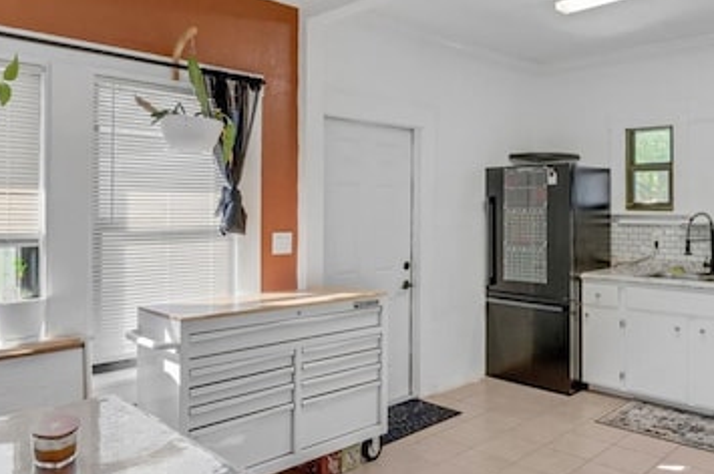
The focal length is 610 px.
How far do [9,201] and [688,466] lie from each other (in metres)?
3.70

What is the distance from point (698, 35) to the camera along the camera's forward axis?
13.7 feet

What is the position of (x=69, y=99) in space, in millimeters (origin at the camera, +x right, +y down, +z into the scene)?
(-1296, -643, 2976)

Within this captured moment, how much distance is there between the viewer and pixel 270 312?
10.2 ft

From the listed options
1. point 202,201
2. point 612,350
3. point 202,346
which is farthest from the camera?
point 612,350

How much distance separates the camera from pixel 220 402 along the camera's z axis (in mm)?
2982

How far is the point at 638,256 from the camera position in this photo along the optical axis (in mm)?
4791

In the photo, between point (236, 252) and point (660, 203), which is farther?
point (660, 203)

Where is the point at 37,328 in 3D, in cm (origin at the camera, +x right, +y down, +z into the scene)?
(-134, 38, 284)

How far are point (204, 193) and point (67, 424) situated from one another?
201 cm

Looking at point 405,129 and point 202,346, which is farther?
point 405,129

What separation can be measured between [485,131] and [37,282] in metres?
3.47

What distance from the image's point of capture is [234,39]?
11.4 ft

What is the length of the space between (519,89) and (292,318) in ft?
10.9

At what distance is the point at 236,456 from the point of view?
3.05m

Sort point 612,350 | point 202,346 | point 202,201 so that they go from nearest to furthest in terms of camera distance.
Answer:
point 202,346 < point 202,201 < point 612,350

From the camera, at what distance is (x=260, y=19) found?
359 centimetres

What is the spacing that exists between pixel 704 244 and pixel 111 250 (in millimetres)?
4094

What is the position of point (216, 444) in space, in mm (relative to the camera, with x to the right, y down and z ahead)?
(-621, 945, 2969)

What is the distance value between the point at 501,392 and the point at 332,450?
1870 millimetres

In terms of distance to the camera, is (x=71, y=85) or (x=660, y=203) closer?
(x=71, y=85)

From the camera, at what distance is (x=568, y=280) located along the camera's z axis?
4537 mm

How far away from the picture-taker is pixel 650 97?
15.2 feet
